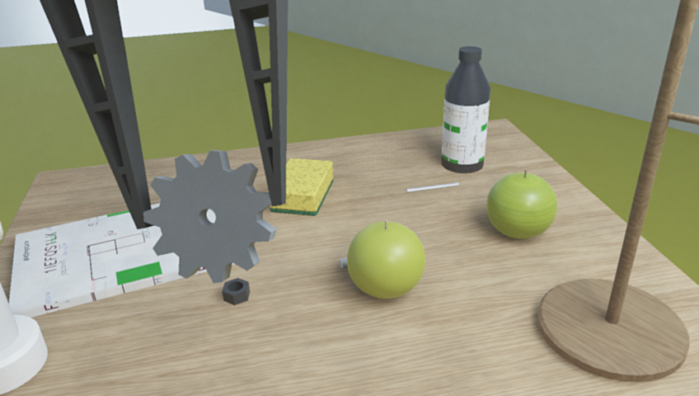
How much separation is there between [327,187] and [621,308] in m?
0.395

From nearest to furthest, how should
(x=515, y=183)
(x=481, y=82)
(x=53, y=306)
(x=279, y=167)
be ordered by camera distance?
(x=279, y=167)
(x=53, y=306)
(x=515, y=183)
(x=481, y=82)

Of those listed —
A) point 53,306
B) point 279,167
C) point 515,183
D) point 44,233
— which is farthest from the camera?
point 44,233

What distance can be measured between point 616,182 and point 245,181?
2.576 metres

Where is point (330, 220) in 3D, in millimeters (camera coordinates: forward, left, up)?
(763, 24, -29)

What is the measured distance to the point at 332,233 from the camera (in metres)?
0.737

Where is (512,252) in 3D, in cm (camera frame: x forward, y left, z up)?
(69.1, -18.6, -6.3)

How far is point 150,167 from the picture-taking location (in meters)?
0.910

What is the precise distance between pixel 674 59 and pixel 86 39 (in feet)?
1.313

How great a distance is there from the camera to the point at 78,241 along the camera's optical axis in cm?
71.9

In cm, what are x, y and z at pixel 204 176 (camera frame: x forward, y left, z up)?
(22.4, 5.4, 0.8)

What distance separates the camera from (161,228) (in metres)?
0.228

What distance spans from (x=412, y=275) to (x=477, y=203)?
23.2 centimetres

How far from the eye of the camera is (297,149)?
3.108 ft

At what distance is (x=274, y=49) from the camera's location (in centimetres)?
21.3

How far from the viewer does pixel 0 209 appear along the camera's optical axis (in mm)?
2479

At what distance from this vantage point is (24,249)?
0.707 metres

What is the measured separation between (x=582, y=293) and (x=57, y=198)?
683 mm

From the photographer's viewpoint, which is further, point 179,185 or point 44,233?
point 44,233

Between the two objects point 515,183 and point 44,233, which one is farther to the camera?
point 44,233

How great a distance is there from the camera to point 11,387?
0.528 m

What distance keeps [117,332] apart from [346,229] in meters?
0.286
